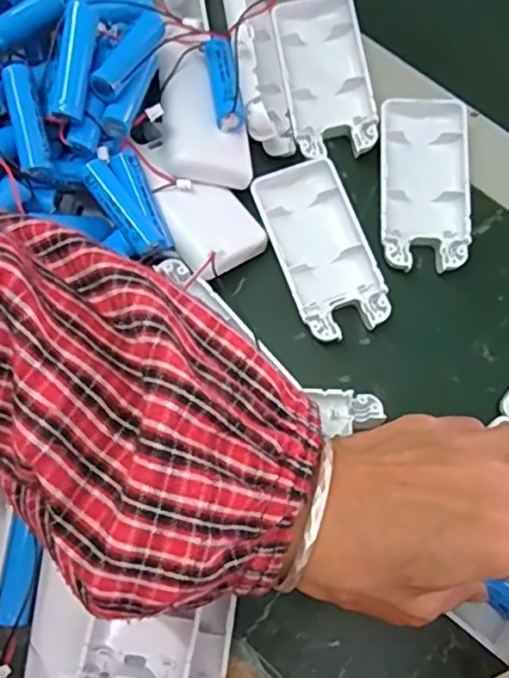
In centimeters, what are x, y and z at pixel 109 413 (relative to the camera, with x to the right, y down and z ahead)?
(-4.5, 2.4, 19.6)

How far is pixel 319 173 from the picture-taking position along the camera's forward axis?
33.6 cm

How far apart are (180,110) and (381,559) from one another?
9.19 inches

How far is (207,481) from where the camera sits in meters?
0.18

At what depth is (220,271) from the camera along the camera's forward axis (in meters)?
0.31

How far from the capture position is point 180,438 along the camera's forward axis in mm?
181

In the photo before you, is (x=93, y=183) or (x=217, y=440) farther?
(x=93, y=183)

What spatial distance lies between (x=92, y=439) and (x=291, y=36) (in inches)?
10.44

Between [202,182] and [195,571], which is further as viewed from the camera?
[202,182]

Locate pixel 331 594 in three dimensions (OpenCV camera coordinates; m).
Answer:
(0.026, 0.088, 0.207)

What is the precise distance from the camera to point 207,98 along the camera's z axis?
32.2cm

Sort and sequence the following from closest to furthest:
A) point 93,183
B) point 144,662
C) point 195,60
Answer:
point 144,662 → point 93,183 → point 195,60

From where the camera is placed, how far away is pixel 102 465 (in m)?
0.19

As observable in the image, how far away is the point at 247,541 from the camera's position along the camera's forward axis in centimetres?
19.4

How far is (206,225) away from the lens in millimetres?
319

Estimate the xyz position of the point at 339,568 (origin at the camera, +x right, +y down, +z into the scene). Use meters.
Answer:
(0.028, 0.077, 0.203)

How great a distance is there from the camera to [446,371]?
317 mm

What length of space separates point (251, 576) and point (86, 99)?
0.746 feet

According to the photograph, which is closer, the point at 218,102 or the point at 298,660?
the point at 298,660

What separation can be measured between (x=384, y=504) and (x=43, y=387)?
0.382ft

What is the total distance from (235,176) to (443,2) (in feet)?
1.83

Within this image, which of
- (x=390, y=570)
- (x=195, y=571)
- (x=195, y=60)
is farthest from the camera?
(x=195, y=60)

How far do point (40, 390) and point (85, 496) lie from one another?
0.04 metres
